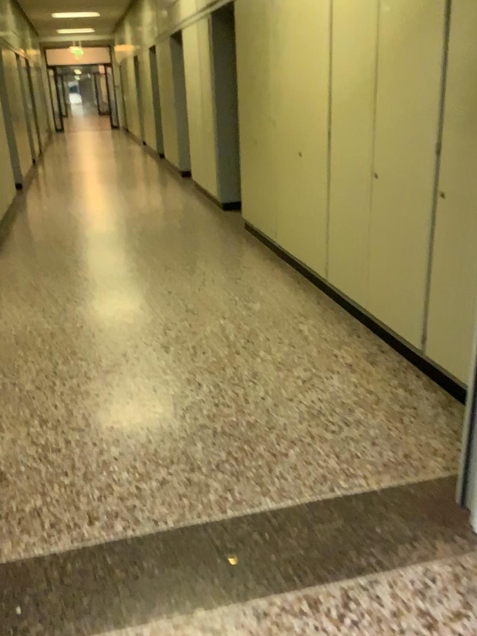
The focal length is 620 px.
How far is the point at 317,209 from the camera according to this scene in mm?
4460

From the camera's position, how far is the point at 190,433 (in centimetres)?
287

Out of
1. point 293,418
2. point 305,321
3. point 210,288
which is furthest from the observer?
point 210,288

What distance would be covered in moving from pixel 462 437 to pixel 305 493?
2.17 ft

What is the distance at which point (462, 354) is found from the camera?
287 centimetres

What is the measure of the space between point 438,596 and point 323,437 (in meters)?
0.98

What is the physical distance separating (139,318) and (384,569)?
8.96ft

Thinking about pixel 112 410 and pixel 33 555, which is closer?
pixel 33 555

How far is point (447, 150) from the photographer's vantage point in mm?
2772

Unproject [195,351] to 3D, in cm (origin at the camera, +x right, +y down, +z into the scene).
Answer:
(-26, 20, 377)

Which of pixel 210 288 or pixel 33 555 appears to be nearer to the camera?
pixel 33 555

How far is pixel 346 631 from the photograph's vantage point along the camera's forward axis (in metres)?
1.78

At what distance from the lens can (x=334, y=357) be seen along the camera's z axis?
3.60 metres

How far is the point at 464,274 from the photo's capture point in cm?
275

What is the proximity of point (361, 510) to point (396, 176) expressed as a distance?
1.76 m

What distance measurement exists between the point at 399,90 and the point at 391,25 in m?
0.33

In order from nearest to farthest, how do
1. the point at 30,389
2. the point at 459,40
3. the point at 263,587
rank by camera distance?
1. the point at 263,587
2. the point at 459,40
3. the point at 30,389

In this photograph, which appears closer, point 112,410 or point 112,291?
point 112,410

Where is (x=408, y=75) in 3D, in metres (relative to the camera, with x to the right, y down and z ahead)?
(0.82, -1.16, 3.02)

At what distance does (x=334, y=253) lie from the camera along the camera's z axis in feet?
13.9

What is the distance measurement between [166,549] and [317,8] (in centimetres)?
340

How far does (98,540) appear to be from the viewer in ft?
7.23

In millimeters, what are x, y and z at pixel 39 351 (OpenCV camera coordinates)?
(-1246, 207, 3888)
